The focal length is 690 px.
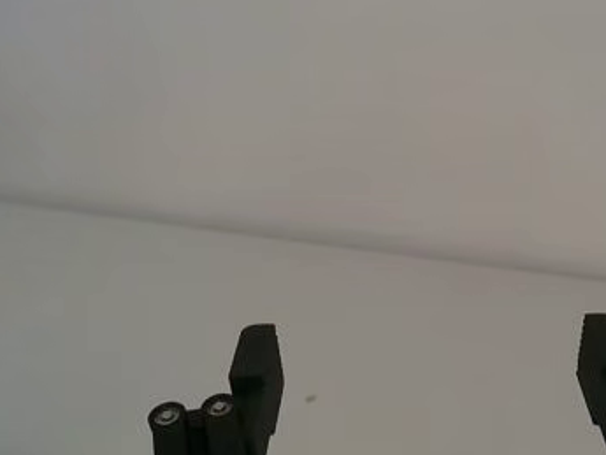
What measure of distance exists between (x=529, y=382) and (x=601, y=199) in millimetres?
122

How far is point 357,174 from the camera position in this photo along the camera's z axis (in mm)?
446

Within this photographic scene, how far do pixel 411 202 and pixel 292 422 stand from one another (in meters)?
0.165

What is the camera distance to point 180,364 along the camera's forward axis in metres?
0.381

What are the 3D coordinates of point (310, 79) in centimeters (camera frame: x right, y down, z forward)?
(0.5, -8.9, 42.9)

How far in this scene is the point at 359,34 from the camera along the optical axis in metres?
0.400

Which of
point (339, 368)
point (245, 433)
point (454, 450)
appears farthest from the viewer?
point (339, 368)

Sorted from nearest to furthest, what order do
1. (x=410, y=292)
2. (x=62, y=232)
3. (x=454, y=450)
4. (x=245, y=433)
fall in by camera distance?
1. (x=245, y=433)
2. (x=454, y=450)
3. (x=410, y=292)
4. (x=62, y=232)

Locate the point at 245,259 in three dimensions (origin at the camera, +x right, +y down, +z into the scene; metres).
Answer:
(-0.037, 0.021, 0.470)

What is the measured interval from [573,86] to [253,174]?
217 mm

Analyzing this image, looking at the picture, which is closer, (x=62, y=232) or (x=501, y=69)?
(x=501, y=69)

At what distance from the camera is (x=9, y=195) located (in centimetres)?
55.6

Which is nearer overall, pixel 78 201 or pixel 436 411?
pixel 436 411

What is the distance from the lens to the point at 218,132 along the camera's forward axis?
0.475 m

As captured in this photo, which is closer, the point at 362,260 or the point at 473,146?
the point at 473,146

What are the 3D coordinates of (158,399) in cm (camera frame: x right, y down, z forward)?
(-7.2, 8.8, 35.9)

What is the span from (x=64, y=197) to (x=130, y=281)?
12.7 centimetres

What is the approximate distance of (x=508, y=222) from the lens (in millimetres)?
421

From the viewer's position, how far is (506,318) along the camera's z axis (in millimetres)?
401

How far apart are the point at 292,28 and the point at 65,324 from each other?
0.705 ft

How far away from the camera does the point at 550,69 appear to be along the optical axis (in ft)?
1.198

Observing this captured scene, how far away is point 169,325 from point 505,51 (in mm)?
244

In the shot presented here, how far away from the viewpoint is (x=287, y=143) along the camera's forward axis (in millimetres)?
458
